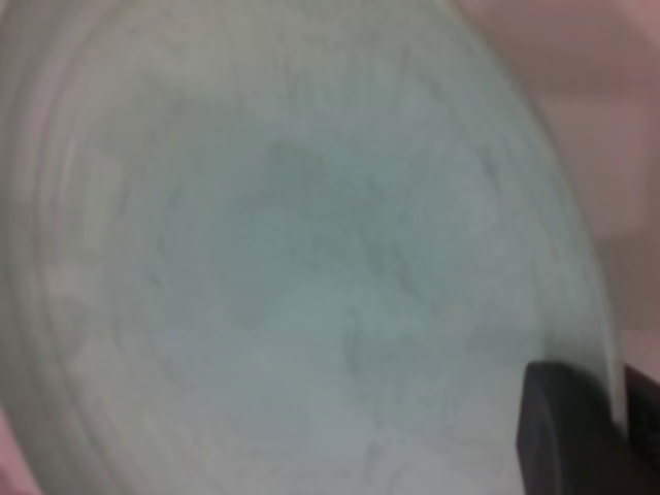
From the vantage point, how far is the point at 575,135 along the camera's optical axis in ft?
0.491

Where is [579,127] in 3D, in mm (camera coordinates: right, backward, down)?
(60, -149, -30)

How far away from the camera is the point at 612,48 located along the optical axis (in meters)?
0.142

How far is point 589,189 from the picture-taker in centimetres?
14.8

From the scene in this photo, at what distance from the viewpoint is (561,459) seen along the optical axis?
0.090 metres

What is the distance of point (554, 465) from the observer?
8.9 centimetres

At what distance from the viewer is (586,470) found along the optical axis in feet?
0.287

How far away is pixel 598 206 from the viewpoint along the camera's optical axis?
0.482ft

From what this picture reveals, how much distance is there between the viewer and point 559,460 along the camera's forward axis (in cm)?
9.0

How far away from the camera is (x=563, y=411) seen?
0.103m

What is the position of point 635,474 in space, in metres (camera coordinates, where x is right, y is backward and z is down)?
(0.043, -0.087, 0.031)
